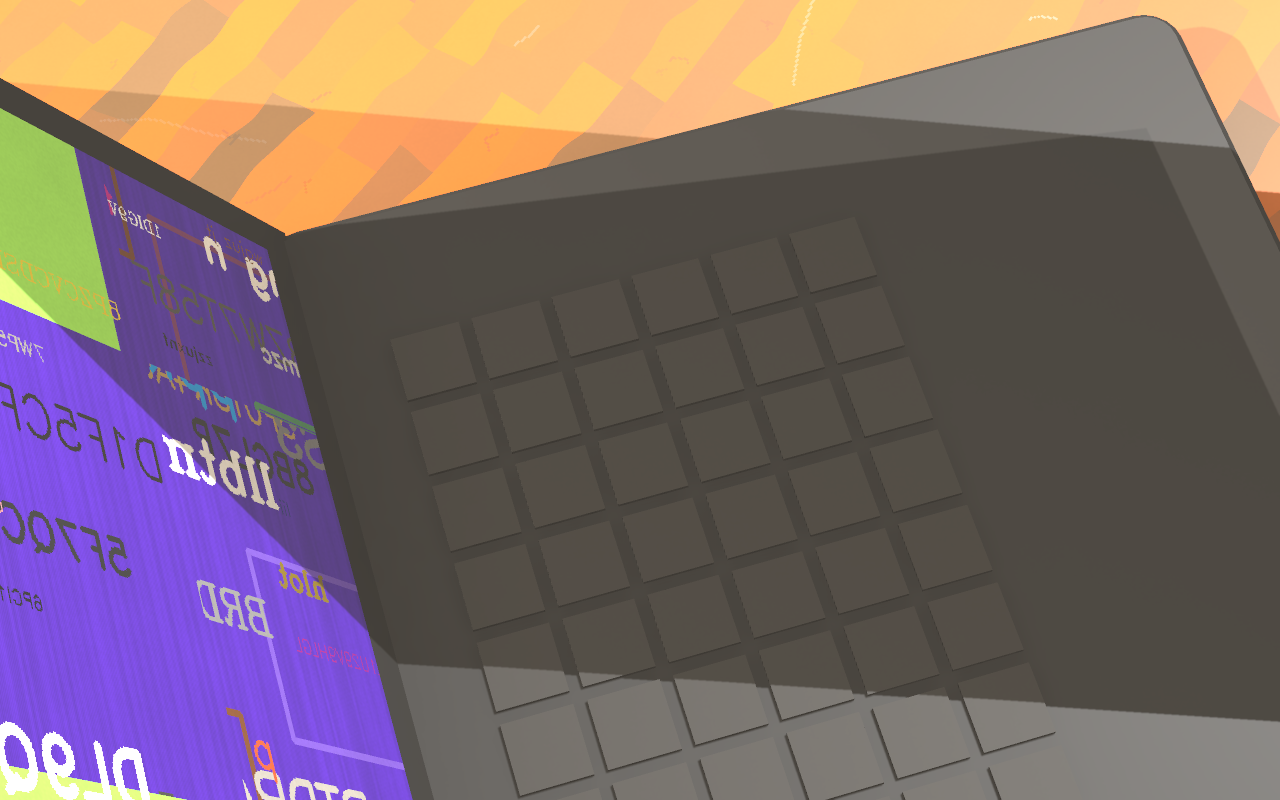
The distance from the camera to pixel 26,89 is 58.6 cm.
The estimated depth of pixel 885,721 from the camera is 50.0 cm.
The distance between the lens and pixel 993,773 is 49.5 cm.
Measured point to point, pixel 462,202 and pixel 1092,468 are 15.7 cm apart.
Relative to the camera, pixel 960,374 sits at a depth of 53.6 cm.
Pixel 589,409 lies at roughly 53.2 cm from the camera.
